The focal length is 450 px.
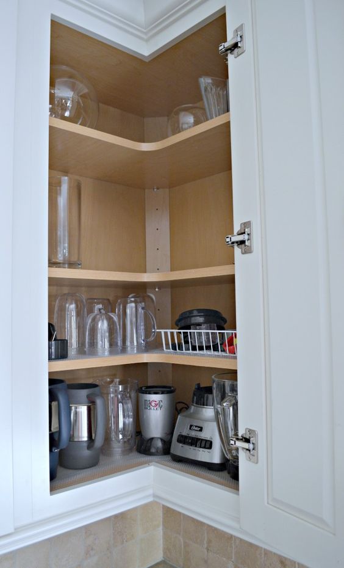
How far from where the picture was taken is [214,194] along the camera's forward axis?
5.13 feet

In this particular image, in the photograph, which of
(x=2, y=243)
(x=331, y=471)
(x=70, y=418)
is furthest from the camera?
(x=70, y=418)

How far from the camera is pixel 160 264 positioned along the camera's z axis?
1734 mm

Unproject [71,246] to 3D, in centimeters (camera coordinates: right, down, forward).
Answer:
(-30, -11, 134)

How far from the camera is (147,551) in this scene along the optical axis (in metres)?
1.51

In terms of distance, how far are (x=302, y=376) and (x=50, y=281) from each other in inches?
32.6

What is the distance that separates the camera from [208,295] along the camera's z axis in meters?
1.57

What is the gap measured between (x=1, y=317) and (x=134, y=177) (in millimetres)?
800

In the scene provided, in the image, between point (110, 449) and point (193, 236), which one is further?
point (193, 236)

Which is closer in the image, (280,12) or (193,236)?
(280,12)

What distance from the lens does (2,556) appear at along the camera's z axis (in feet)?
3.98

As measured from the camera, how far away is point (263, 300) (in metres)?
0.93

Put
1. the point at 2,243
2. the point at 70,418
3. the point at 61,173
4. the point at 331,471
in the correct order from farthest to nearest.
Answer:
the point at 61,173 → the point at 70,418 → the point at 2,243 → the point at 331,471

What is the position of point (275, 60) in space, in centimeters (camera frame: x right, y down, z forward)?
(21, -46, 92)

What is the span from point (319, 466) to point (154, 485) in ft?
2.03

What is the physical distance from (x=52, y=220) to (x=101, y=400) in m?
0.54

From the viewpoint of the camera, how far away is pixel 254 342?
3.14 ft

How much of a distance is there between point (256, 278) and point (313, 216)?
0.62 feet

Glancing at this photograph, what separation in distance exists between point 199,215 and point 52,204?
0.54m

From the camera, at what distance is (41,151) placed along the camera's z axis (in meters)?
1.08

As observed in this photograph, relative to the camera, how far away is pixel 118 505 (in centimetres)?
119

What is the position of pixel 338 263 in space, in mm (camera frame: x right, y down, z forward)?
(289, -35, 777)
